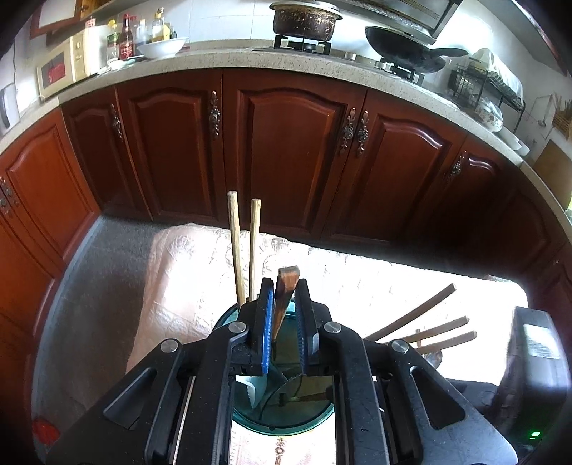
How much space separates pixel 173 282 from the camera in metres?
0.280

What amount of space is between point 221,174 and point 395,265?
0.640m

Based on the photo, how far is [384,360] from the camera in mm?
64

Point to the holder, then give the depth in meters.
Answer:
(286, 415), 0.144 meters

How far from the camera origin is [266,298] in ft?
0.339

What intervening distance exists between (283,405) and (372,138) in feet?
2.231

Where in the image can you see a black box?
(533, 357)

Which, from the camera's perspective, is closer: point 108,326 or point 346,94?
point 346,94

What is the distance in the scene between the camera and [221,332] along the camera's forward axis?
0.249 feet

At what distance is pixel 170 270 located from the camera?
0.288 m

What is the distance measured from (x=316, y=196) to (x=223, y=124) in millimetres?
408

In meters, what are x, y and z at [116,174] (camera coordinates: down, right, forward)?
(-0.264, -0.731, 0.736)

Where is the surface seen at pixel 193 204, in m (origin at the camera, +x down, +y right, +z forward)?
(-0.125, -0.375, 0.867)

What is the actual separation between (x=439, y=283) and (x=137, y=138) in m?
0.966

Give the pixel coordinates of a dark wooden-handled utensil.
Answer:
[286, 286]

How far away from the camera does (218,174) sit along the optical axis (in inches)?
29.25

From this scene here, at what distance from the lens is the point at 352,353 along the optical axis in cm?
6.4

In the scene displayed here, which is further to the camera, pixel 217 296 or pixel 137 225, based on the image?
pixel 137 225

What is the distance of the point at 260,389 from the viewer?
16.2cm

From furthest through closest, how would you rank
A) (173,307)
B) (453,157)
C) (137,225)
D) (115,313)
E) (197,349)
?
1. (137,225)
2. (115,313)
3. (453,157)
4. (173,307)
5. (197,349)
